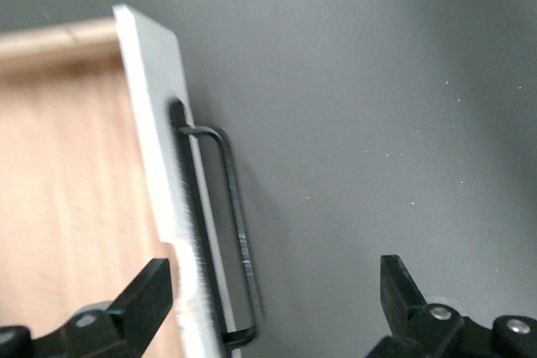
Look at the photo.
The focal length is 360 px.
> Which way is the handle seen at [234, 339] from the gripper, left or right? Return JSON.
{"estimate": "left"}
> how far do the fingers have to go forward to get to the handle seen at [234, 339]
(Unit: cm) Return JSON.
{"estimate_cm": 9.1}
